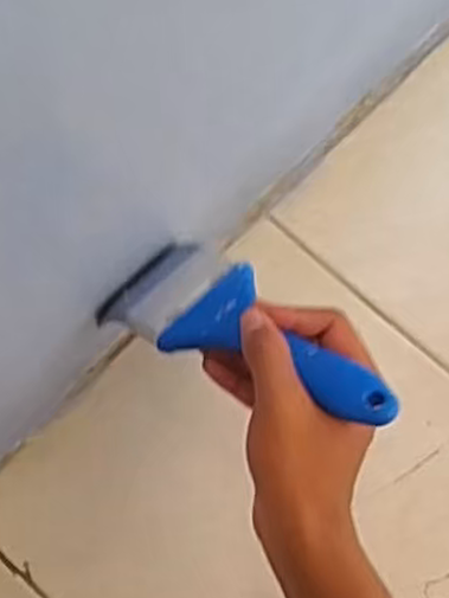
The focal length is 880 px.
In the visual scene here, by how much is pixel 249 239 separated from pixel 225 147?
11.1 cm

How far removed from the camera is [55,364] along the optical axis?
0.56 m

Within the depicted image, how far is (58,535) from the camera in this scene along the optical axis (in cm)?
56.7

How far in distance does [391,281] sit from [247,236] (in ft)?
0.36

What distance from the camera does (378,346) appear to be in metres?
0.62

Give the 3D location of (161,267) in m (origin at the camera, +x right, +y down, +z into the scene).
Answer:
(-0.039, -0.019, 0.566)

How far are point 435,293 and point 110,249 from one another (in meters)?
0.24

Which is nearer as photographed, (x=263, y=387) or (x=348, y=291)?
(x=263, y=387)

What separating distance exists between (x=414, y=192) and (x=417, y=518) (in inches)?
9.47

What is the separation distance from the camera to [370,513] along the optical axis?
1.887 ft

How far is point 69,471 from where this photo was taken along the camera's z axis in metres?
0.58

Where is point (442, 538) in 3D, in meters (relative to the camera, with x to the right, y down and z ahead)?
(0.145, 0.158, 0.569)

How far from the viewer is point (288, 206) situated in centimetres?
66.4

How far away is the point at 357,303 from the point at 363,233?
0.05m

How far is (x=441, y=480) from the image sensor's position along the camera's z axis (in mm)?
585

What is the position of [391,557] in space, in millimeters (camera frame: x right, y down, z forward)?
(110, 169, 564)

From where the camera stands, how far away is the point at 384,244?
0.65 meters

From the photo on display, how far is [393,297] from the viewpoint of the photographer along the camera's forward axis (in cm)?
63.8

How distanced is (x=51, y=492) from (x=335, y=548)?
0.23 metres
